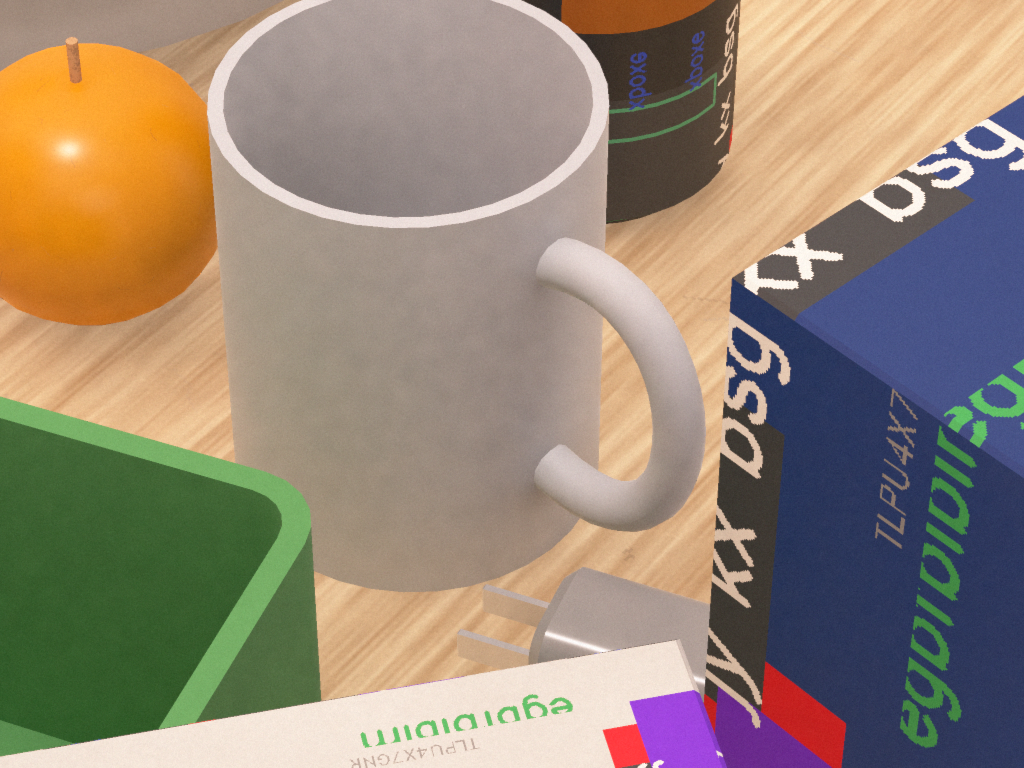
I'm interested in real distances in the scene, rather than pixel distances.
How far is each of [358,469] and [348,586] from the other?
0.109 ft

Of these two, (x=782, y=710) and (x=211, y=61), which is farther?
(x=211, y=61)

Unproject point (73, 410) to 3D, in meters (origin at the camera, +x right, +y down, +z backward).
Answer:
(-0.093, 0.006, -0.673)

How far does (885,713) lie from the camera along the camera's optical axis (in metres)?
0.442

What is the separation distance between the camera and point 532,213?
57.8 cm

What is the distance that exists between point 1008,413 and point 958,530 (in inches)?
0.71

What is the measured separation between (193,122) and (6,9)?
0.389 ft

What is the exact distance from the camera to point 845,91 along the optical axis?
755mm

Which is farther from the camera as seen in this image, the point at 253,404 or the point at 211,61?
the point at 211,61

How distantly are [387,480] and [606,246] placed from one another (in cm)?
12.0

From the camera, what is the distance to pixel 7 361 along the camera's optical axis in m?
0.684

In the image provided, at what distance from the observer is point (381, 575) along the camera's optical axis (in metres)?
0.632

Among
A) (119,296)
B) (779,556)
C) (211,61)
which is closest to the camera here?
(779,556)

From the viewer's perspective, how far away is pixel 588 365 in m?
0.623

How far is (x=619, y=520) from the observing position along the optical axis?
61.1 cm

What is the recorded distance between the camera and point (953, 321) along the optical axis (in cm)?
41.3

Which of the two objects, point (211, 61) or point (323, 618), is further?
point (211, 61)

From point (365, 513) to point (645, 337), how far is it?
77 mm

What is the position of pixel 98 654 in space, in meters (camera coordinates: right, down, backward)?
(-0.076, 0.050, -0.580)

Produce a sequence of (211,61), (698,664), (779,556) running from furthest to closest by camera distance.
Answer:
1. (211,61)
2. (698,664)
3. (779,556)

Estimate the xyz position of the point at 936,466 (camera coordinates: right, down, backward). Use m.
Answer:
(0.054, 0.011, -0.405)

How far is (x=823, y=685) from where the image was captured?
0.450m

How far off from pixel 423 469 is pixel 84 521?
0.264 ft
